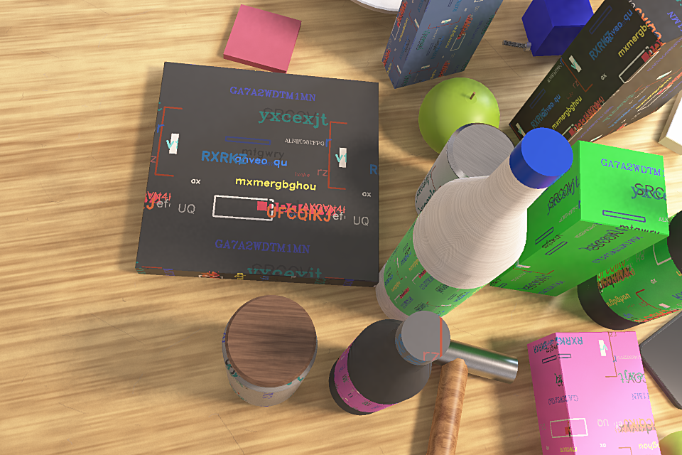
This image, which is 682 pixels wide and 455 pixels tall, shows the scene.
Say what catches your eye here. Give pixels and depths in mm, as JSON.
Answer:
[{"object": "jar", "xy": [268, 349], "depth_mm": 439}, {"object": "box", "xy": [590, 219], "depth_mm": 465}]

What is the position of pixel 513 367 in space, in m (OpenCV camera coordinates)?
(0.161, 0.131, 0.583)

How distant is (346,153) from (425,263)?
21.4 cm

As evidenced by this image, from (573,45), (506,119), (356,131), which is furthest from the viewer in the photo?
(506,119)

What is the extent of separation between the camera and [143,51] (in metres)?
0.676

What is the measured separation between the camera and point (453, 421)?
0.559 meters

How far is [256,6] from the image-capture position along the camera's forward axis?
717 millimetres

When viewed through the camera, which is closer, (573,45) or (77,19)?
(573,45)

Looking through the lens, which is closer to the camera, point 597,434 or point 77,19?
point 597,434

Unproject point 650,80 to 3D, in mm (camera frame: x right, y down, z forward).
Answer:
(287, -136, 580)

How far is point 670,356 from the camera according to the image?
62.9 cm

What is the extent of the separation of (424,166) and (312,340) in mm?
295

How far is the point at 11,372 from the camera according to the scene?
21.47 inches

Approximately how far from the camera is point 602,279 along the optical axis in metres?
0.603

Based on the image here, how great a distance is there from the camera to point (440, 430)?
1.825ft

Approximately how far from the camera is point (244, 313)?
1.460 feet

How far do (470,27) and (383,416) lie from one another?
39.6 centimetres

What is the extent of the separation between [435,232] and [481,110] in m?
0.231
